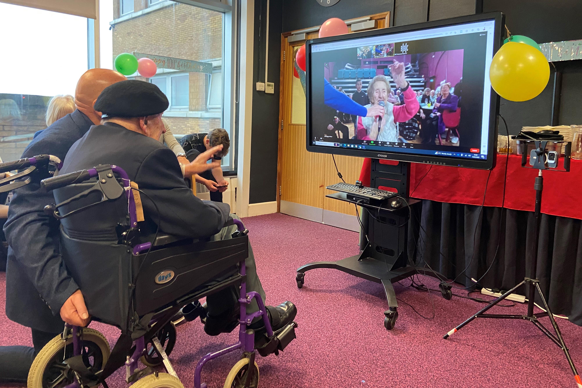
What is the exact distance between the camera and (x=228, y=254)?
148 centimetres

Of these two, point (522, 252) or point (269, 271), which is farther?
point (269, 271)

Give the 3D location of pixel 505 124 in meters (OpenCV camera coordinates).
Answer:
(1.10, -0.36, 2.21)

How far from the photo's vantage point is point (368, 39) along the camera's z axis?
8.17 ft

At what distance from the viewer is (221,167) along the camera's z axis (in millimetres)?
4473

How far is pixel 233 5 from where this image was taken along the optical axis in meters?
4.71

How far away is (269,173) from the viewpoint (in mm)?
5055

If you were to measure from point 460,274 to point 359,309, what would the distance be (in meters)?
0.76

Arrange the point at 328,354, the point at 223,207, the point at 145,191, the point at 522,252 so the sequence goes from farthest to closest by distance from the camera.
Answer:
the point at 522,252 > the point at 328,354 > the point at 223,207 > the point at 145,191

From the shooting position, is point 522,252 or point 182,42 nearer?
point 522,252

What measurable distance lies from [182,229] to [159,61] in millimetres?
3422

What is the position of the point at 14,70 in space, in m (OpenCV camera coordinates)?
(-2.22, -0.99, 3.45)

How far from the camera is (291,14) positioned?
4746 millimetres

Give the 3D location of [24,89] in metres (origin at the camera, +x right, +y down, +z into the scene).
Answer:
(-2.17, -0.85, 3.51)

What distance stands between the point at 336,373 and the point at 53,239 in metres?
1.23

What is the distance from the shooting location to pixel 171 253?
131 cm

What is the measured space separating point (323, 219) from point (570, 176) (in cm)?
265

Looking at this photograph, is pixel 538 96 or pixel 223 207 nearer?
pixel 223 207

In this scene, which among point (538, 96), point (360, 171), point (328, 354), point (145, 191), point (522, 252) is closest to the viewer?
point (145, 191)

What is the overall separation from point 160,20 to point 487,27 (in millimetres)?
3345

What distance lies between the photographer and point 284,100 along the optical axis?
4934 mm

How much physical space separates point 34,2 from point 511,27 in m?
3.66

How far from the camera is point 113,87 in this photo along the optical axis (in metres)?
1.35
